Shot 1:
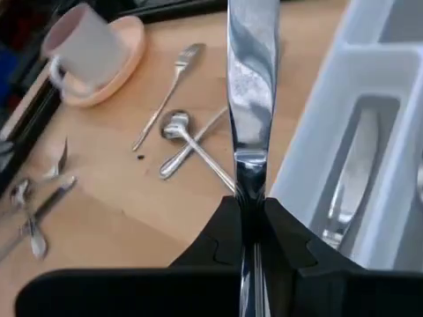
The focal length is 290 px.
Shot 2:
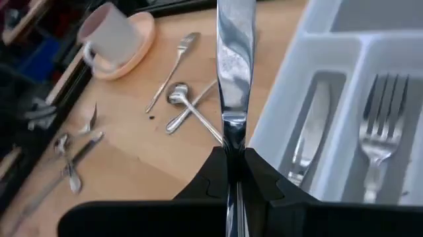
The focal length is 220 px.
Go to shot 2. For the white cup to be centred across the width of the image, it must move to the right.
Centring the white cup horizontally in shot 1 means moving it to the right.
